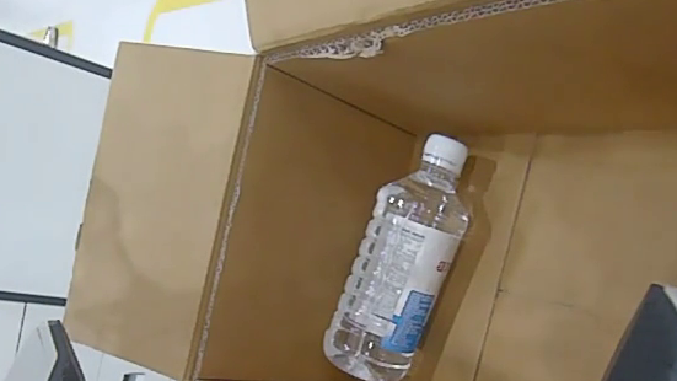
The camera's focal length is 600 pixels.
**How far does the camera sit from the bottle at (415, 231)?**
16.4 inches

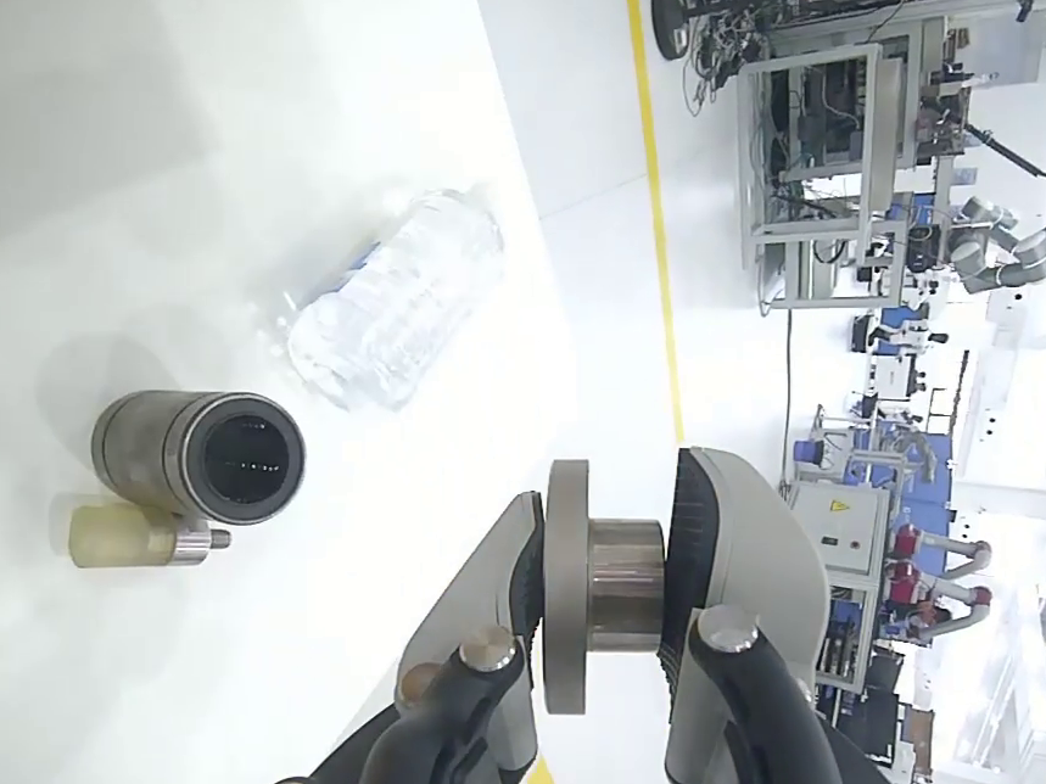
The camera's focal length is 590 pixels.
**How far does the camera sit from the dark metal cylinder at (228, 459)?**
9.2 inches

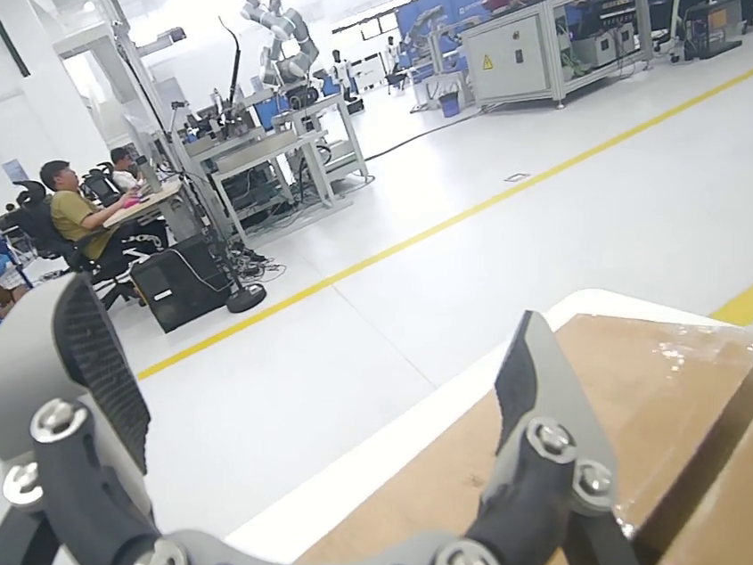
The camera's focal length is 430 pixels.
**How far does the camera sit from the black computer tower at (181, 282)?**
102.6 inches

